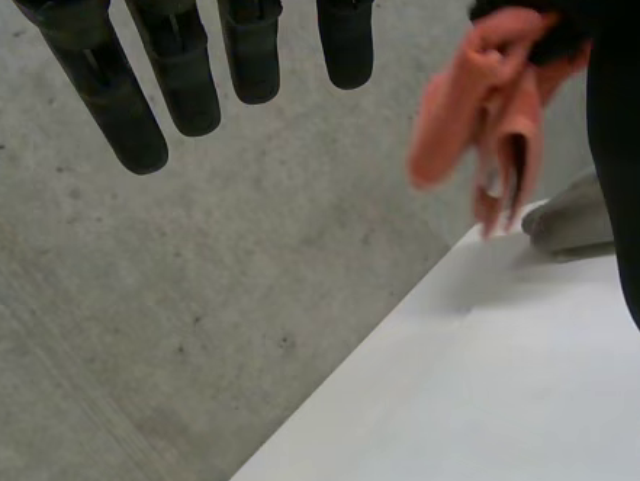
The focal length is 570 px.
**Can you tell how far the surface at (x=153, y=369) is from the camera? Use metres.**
It's roughly 0.626 m from the lens.

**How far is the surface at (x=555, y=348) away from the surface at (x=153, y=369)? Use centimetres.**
My estimate is 41.7 cm.

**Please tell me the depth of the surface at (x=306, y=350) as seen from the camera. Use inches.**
29.1 in.

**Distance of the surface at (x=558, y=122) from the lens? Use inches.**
It's 46.7 in away.

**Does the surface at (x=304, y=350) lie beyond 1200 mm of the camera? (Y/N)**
N

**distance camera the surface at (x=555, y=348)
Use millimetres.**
488 mm from the camera.

